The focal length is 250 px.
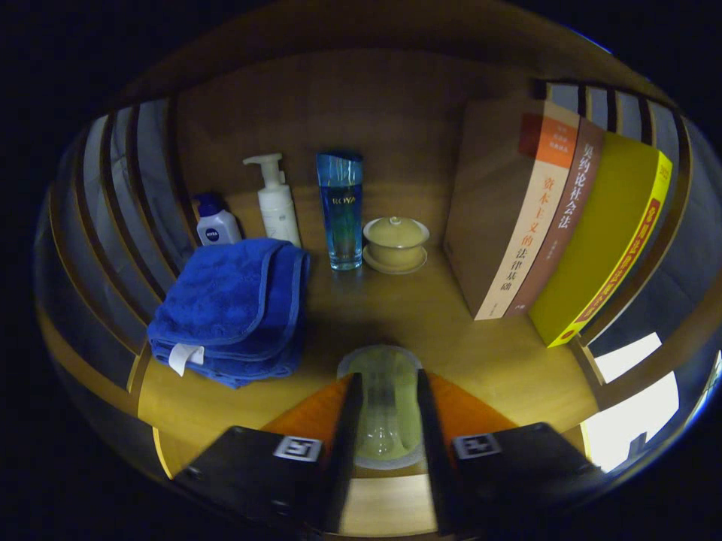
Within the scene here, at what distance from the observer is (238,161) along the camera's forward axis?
28.8cm

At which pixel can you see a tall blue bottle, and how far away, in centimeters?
(340, 210), 29.0 centimeters

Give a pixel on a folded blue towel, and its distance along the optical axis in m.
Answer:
(232, 308), 0.203 m

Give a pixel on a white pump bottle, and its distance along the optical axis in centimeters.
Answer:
(276, 201), 30.1 centimeters

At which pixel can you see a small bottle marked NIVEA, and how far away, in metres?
(216, 223), 0.308 metres

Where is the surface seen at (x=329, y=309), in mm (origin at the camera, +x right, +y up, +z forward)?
(-39, -53, 292)

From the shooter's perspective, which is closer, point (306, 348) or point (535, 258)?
point (535, 258)

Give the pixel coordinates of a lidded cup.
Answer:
[395, 244]

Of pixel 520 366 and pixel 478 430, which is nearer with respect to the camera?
pixel 478 430

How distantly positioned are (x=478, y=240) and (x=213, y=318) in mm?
292

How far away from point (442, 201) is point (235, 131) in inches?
12.87

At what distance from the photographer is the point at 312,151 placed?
288mm

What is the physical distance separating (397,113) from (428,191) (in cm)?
13.9

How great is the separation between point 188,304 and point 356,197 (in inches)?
9.29

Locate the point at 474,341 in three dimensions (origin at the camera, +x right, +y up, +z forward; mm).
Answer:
(124, -90, 240)

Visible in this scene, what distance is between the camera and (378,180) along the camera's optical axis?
0.32 metres

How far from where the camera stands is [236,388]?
197 mm

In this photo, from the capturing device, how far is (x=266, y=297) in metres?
0.22

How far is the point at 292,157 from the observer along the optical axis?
29.2 cm

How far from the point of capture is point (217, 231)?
31.5cm

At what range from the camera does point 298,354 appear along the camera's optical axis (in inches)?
8.62

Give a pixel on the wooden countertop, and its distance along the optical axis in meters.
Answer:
(484,353), 0.226 meters

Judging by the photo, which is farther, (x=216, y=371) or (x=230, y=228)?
(x=230, y=228)
